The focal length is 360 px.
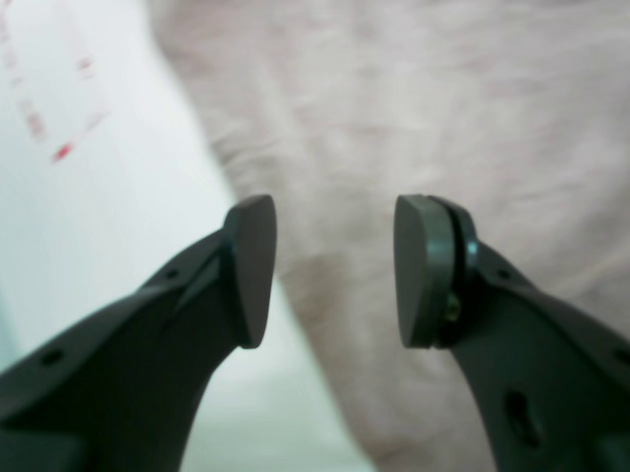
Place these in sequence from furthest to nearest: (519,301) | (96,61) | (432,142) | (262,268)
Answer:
(96,61)
(432,142)
(262,268)
(519,301)

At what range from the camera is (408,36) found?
14.6 cm

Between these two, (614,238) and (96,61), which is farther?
(96,61)

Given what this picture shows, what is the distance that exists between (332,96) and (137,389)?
14.1 centimetres

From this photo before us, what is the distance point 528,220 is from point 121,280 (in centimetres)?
25.8

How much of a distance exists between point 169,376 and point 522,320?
71 mm

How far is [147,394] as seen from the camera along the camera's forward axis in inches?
2.73

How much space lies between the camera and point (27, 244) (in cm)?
33.0

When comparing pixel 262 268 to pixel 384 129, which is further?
pixel 384 129

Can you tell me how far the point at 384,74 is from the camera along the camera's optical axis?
153mm

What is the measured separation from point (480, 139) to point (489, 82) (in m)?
0.022

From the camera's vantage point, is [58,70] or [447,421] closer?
[447,421]

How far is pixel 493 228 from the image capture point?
0.447ft

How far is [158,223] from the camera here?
0.772 feet

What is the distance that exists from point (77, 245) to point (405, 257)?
28.0 cm

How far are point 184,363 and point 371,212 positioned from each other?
105 mm

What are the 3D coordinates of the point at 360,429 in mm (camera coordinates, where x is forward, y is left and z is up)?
(173, -23, -96)

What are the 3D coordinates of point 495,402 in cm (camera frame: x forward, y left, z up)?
(7.5, -4.0, -3.7)

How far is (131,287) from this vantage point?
25.8 cm

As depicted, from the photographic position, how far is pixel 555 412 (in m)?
0.057

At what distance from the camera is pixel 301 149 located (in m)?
0.176

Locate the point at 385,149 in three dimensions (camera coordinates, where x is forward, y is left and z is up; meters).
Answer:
(0.155, -0.031, 0.038)

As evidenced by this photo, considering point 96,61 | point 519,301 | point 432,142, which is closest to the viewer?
point 519,301
